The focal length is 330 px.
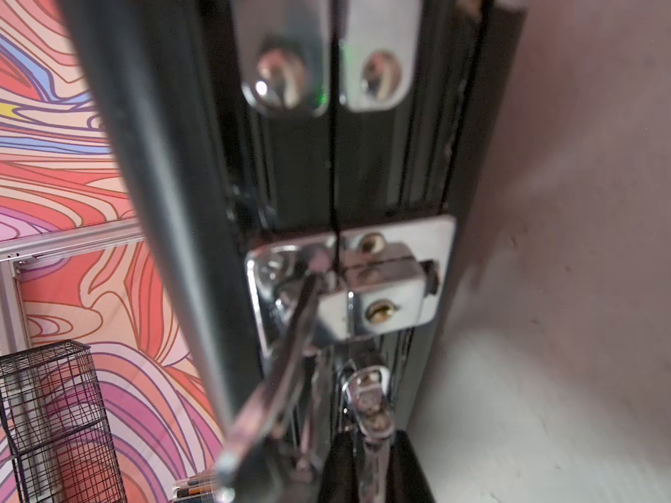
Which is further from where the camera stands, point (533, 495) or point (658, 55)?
point (533, 495)

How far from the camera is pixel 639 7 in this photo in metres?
0.057

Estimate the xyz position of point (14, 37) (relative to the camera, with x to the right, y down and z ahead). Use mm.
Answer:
(-308, -193, 362)

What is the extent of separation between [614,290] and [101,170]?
0.698 metres

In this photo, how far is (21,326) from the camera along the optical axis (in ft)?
2.031

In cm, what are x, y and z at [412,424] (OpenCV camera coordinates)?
(4.4, 9.1, 18.3)

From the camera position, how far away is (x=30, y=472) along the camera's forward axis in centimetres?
54.5

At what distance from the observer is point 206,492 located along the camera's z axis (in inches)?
18.14

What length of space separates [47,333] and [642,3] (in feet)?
2.698

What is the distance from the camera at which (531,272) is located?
3.60 inches

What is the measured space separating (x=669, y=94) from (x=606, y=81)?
0.47 inches

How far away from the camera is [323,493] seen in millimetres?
68

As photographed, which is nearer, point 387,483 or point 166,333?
point 387,483

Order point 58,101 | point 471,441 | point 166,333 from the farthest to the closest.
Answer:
point 166,333 > point 58,101 > point 471,441

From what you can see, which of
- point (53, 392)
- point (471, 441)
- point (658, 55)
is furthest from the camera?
point (53, 392)

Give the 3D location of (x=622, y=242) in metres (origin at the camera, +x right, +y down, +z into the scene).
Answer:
(0.064, -0.002, 0.069)

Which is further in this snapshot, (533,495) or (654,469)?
(533,495)

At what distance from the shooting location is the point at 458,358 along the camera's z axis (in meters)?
0.131

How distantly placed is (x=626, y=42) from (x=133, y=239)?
2.679ft

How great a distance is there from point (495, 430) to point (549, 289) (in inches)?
2.48

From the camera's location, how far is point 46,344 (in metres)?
0.632

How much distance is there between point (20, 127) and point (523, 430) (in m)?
0.618

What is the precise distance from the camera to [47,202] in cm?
61.7
